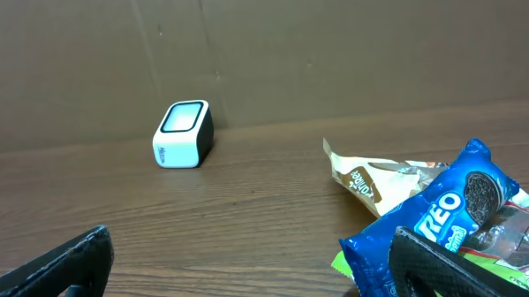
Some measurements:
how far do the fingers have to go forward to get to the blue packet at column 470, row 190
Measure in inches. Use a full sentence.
Along the gripper's pointing direction, the blue packet at column 470, row 190 lies ahead of the fingertips by 4.7 in.
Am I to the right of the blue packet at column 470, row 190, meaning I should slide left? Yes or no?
no
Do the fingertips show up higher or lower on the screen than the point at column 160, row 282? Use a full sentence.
The fingertips are higher in the camera image.
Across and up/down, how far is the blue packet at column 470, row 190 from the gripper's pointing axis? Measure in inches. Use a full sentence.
In the end effector's frame, pointing the fingers straight at the blue packet at column 470, row 190 calls for a shift of 7.0 in to the right and 2.5 in down.
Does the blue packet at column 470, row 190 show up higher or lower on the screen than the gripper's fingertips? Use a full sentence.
In the photo, the blue packet at column 470, row 190 appears higher than the gripper's fingertips.
